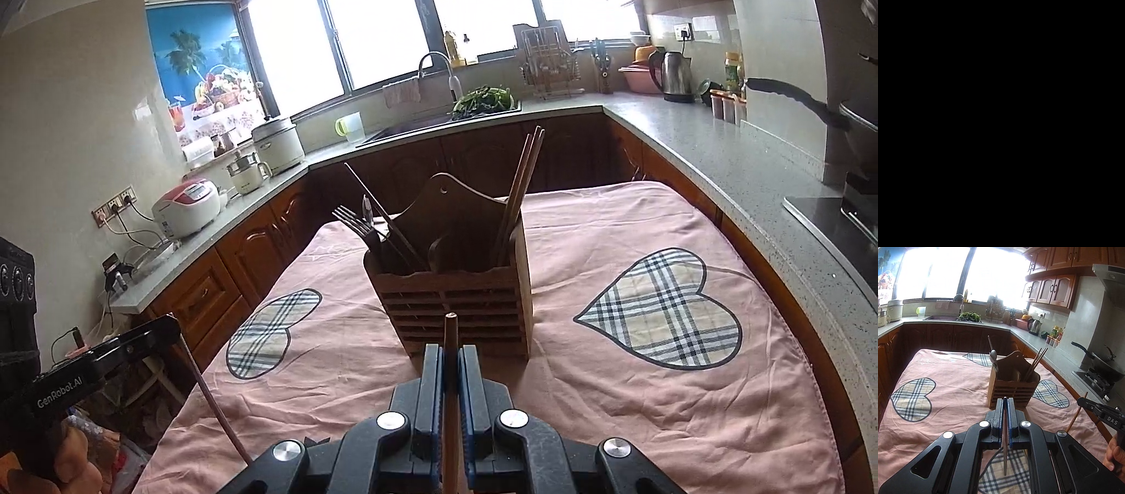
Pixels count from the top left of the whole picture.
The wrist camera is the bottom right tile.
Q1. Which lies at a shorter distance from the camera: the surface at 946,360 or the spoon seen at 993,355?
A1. spoon seen at 993,355

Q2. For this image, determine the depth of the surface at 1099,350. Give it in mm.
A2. 753

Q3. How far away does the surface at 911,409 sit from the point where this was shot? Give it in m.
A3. 0.267

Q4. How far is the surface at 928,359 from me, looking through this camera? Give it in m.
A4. 0.524

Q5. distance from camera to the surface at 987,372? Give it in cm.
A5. 56.2

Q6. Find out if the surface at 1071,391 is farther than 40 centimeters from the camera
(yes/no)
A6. Yes.

